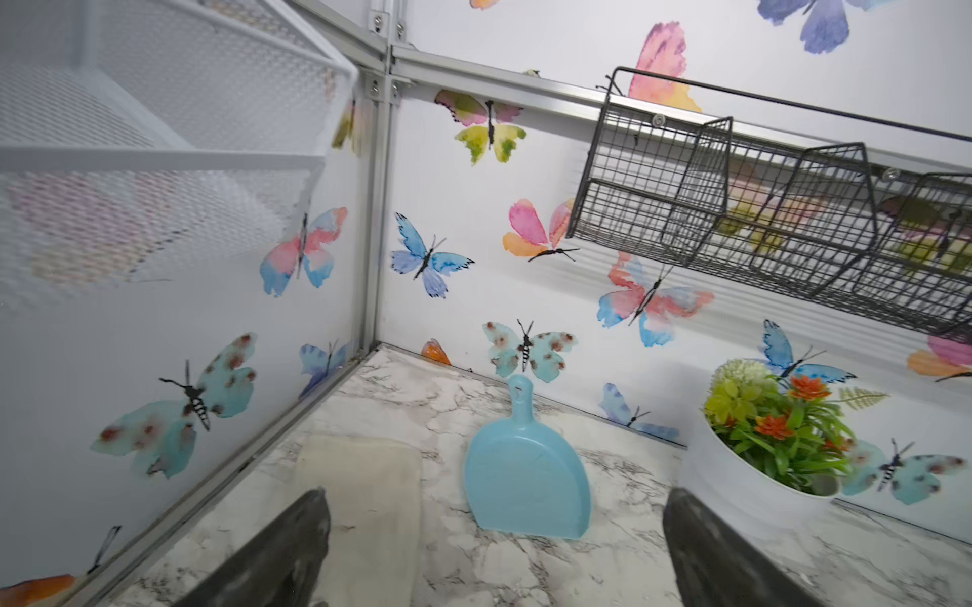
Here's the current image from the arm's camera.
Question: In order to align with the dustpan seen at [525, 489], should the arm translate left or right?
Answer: right

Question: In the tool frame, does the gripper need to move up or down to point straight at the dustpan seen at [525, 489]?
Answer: down

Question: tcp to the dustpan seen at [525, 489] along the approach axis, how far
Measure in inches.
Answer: 7.6

